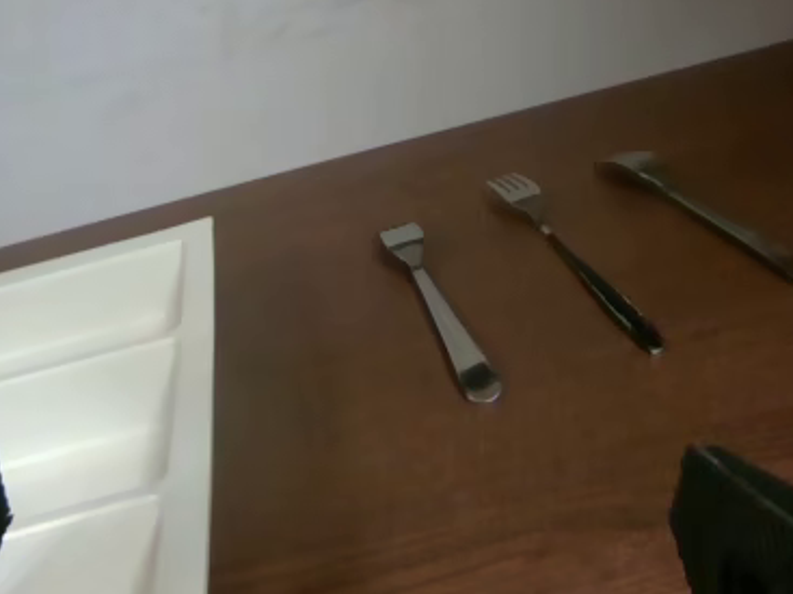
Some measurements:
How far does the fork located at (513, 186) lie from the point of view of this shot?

~50.5 cm

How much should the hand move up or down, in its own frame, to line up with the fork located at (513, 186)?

Down: 11.7 cm

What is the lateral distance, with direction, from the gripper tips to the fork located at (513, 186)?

Right: 12.8 cm

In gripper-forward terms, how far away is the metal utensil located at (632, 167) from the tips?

~38.5 cm

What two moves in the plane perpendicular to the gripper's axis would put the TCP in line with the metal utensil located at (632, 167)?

Right: 20.5 cm, down: 9.6 cm

